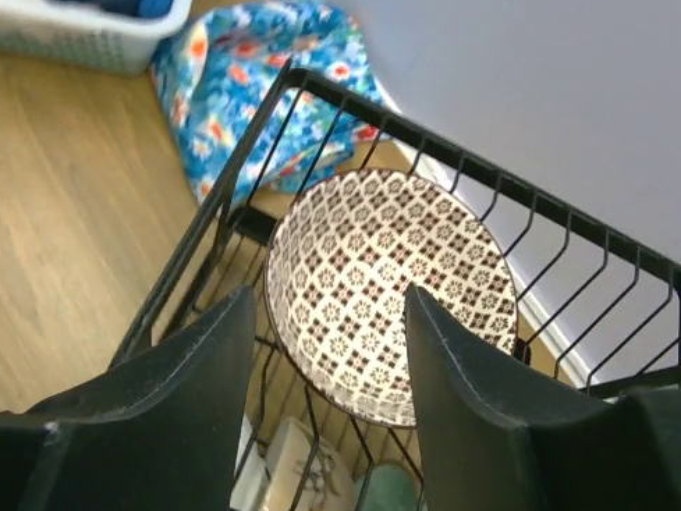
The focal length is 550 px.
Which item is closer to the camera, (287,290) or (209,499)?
(209,499)

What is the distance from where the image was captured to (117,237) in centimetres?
47.0

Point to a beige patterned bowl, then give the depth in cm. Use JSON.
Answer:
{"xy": [389, 266], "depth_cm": 26.6}

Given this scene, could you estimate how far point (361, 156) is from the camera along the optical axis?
0.578 m

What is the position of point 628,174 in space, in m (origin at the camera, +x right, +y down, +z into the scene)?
(0.238, -0.067, 0.441)

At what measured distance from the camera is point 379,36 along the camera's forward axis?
599 millimetres

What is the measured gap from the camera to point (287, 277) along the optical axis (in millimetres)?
235

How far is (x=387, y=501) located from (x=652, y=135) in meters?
0.333

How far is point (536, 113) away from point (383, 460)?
329 mm

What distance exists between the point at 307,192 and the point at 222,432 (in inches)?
5.35

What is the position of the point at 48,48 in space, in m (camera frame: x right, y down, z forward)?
(-0.264, -0.187, 0.484)

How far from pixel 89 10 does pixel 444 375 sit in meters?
0.481

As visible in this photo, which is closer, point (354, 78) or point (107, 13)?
point (107, 13)

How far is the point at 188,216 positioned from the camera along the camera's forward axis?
49.5 cm

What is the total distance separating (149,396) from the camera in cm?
8.1

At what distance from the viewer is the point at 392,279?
26.7 cm

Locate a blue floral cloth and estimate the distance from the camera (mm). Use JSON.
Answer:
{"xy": [249, 71], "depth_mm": 533}

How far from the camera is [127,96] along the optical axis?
0.523 meters

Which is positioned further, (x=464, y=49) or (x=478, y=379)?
(x=464, y=49)
